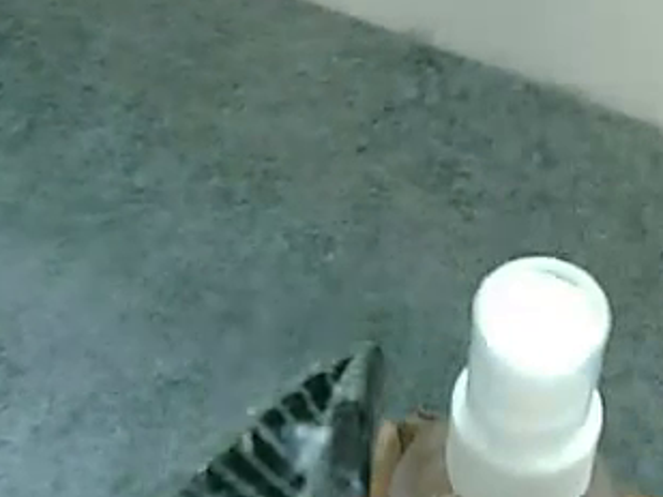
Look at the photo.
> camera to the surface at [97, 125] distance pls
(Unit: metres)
It's 0.354 metres away.
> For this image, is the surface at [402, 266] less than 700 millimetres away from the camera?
yes
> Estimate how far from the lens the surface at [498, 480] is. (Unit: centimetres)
About 13.9 centimetres from the camera.
